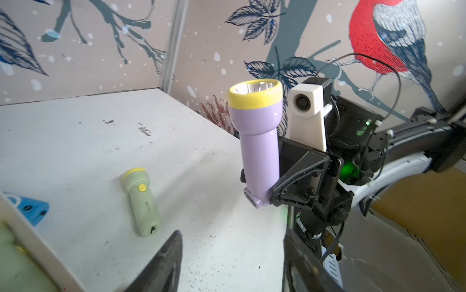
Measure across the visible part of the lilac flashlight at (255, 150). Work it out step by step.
Actual size ≈ 12.0 cm
Edges: (255, 79), (255, 206)
Apparent size = 206 − 79 = 127 px
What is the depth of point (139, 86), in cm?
72.8
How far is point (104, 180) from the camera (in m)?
0.331
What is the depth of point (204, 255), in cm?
29.9
